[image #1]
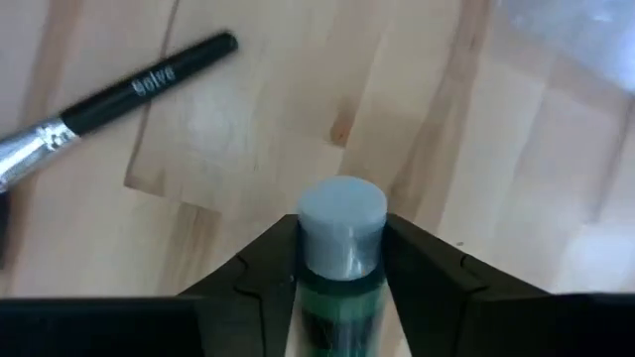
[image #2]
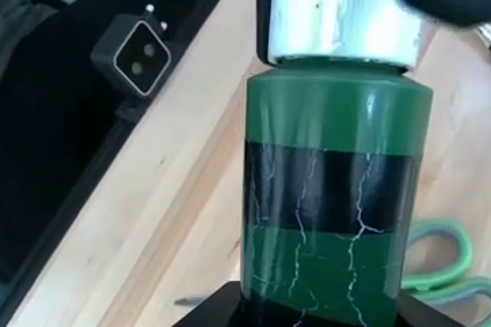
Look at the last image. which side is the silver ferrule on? right
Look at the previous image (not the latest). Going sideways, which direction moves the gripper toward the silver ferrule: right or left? left
